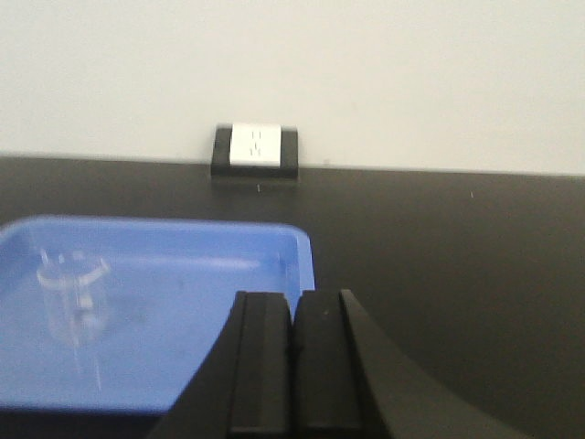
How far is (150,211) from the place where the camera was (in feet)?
2.045

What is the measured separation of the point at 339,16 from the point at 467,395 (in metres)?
0.613

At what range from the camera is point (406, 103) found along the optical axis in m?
0.807

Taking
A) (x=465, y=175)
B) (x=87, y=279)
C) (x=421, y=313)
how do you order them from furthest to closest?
(x=465, y=175) → (x=421, y=313) → (x=87, y=279)

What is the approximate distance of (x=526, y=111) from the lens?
2.671ft

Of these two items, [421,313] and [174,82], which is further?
[174,82]

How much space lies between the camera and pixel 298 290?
1.379ft

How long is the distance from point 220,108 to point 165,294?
17.48 inches

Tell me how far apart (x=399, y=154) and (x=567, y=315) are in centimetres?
45.2

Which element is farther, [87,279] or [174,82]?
[174,82]

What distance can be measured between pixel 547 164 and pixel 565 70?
0.552ft

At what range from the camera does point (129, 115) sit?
2.649 feet

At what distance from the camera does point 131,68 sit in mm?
778

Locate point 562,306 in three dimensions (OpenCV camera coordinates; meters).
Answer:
(0.270, 0.100, 0.457)

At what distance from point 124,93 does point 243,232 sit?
17.06 inches

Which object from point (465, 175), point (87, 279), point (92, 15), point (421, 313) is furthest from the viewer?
point (465, 175)

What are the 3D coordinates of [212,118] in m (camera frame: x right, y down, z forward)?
(-0.141, -0.156, 0.811)

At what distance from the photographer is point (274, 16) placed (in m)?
0.751

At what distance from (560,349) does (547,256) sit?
0.182 meters

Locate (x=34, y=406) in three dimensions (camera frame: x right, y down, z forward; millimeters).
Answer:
(-160, 125, 285)

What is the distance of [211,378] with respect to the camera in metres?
0.082

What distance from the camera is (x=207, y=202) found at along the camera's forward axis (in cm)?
66.3

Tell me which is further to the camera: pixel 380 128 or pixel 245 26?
pixel 380 128
